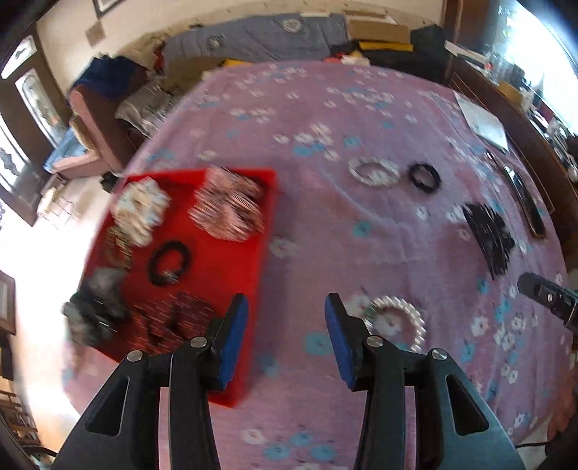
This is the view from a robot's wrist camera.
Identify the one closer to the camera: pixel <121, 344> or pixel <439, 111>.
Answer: Pixel <121, 344>
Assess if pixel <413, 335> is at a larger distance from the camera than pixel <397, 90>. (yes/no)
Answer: No
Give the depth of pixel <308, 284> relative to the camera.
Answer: ~21.3 cm
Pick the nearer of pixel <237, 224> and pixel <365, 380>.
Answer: Pixel <365, 380>
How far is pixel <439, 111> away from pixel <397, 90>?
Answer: ~11.7 cm
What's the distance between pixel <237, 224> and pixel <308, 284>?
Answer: ~9.0 cm
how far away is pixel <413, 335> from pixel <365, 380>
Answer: ~15.6 cm
